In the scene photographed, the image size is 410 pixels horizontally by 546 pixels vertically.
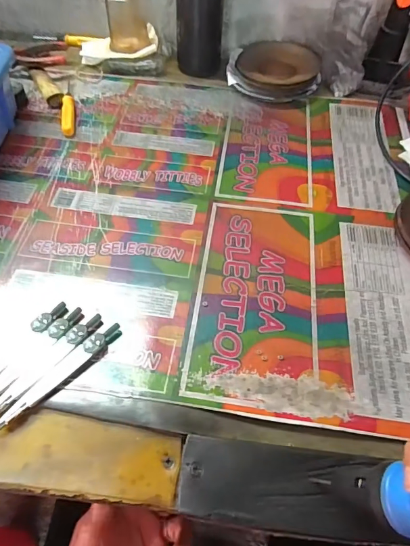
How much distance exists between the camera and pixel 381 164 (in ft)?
1.59

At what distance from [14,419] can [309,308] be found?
25.5cm

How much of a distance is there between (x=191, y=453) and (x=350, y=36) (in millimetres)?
541

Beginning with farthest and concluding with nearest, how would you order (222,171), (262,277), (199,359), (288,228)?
1. (222,171)
2. (288,228)
3. (262,277)
4. (199,359)

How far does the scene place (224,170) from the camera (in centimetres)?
46.7

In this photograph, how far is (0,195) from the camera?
0.43m

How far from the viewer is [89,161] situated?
467mm

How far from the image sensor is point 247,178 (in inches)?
18.05

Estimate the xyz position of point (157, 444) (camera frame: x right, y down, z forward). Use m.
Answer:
(-0.034, 0.124, 0.284)

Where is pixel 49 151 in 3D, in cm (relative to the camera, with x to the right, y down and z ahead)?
(-18.9, -14.8, 47.7)

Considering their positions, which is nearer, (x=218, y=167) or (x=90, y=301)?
(x=90, y=301)

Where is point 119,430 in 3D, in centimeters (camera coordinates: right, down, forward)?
(-6.2, 11.4, 28.6)

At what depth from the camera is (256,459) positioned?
27.2 cm

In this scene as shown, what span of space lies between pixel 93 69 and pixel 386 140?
430 millimetres

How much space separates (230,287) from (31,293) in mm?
180

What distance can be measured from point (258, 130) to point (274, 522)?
1.432 feet

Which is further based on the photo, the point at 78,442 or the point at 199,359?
the point at 199,359

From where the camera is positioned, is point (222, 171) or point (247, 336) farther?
point (222, 171)

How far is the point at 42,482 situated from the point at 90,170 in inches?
12.73

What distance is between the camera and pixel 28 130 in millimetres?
497

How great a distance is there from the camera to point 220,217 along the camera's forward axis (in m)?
0.42

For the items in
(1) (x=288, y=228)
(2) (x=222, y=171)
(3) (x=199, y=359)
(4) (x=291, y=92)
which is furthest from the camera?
(4) (x=291, y=92)

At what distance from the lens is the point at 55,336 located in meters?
0.32
